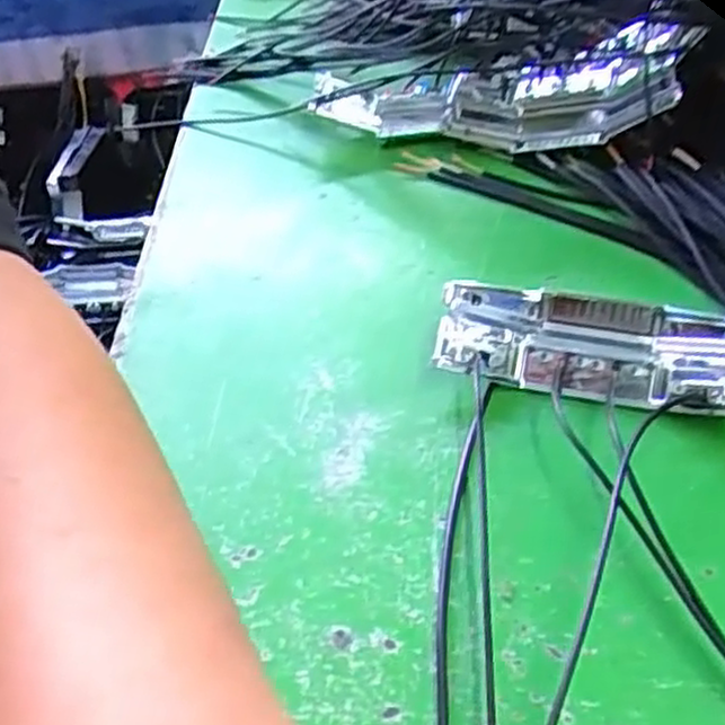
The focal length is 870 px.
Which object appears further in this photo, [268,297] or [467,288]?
[268,297]

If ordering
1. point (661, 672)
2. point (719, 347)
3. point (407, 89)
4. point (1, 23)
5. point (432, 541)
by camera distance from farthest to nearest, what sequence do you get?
1. point (1, 23)
2. point (407, 89)
3. point (719, 347)
4. point (432, 541)
5. point (661, 672)

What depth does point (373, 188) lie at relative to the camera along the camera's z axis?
0.385 metres

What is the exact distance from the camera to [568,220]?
360mm

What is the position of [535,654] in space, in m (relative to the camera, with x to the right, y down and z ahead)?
(0.043, 0.073, 0.218)

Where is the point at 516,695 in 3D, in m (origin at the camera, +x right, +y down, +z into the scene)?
(0.037, 0.081, 0.212)

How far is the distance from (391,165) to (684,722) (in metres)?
0.264

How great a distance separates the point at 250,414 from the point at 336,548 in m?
0.065

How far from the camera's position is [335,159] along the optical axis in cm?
40.3

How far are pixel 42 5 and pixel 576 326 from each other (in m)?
0.707

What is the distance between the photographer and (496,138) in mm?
395

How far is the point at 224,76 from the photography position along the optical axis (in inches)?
18.54

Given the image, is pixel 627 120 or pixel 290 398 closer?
pixel 290 398

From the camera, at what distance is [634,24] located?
355 millimetres

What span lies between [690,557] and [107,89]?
75.3 cm

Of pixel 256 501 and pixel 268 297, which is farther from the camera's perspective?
pixel 268 297

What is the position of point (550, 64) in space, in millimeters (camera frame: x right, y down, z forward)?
(82, -129, 376)

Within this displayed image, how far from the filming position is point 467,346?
0.281 metres

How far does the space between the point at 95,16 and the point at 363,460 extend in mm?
698

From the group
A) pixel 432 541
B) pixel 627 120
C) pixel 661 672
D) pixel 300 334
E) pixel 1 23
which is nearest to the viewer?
pixel 661 672

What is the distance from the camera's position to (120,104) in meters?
0.849

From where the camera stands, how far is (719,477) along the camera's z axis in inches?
9.96

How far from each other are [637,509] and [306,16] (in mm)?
373
